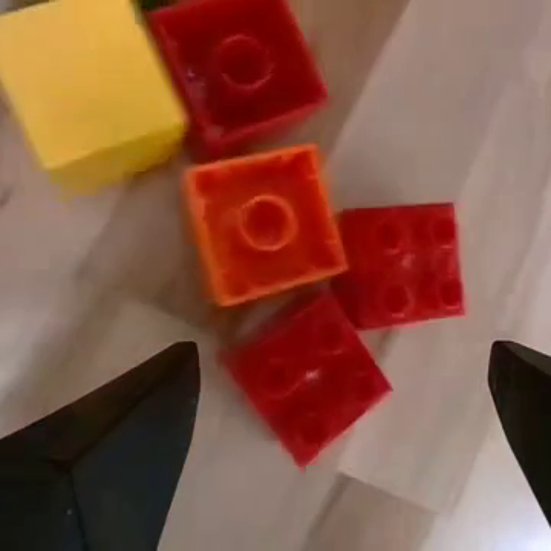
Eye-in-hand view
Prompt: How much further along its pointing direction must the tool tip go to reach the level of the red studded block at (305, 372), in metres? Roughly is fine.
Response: roughly 0.01m

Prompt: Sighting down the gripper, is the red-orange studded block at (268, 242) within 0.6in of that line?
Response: no

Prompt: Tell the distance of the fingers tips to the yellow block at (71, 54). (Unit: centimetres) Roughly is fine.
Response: roughly 8cm

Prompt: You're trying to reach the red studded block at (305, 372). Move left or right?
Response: left

